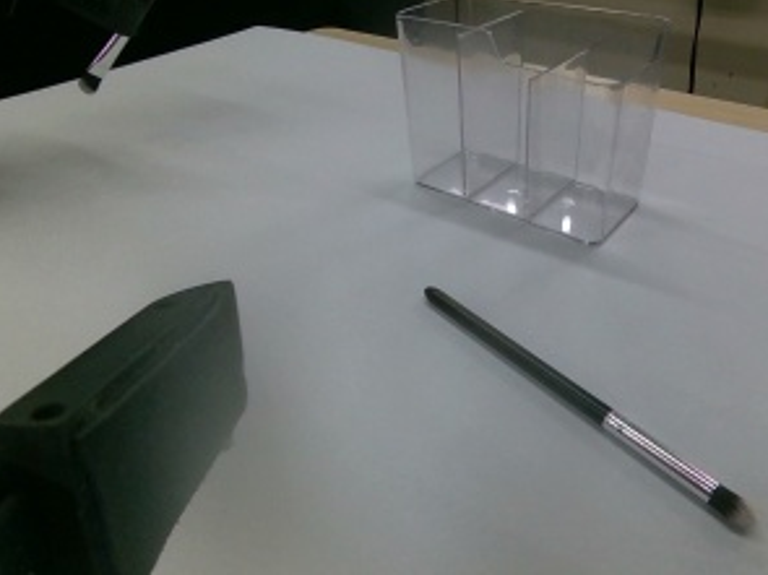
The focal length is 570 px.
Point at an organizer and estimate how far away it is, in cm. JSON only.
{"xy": [532, 74], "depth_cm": 25.9}
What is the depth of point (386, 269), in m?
0.28
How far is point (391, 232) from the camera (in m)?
0.31
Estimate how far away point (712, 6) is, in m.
1.31
